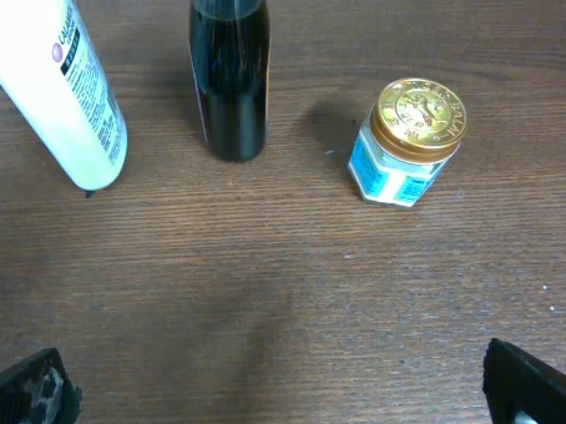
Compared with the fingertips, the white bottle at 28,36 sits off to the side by 7 cm left.
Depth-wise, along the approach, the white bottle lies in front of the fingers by 7 cm.
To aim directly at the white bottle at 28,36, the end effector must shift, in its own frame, up.
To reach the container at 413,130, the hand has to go right.
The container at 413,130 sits 16 cm from the camera.
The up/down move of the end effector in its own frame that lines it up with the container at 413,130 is 4 cm up.
